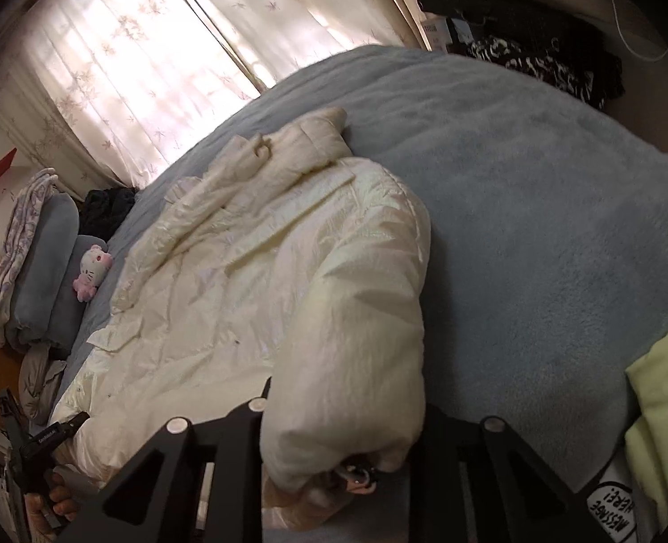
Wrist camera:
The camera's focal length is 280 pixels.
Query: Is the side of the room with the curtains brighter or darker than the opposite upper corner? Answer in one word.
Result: Brighter
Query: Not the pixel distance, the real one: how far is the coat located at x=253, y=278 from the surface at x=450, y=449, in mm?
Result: 233
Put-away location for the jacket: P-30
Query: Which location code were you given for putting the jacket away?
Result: P-30
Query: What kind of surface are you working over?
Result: It is a wide, soft surface with a plush grey cover, which looks like a bed.
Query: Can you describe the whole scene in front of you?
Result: A cream padded jacket lies across a grey, soft-looking cover, with part of it bunched up by your gripper. Light comes through patterned curtains behind it, and folded bedding and a small pink-and-white plush toy sit off to the left. Another black gripper with a hand on it is visible at the lower left, and a light green cloth is at the right edge.
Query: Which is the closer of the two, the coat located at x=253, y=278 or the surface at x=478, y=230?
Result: surface at x=478, y=230
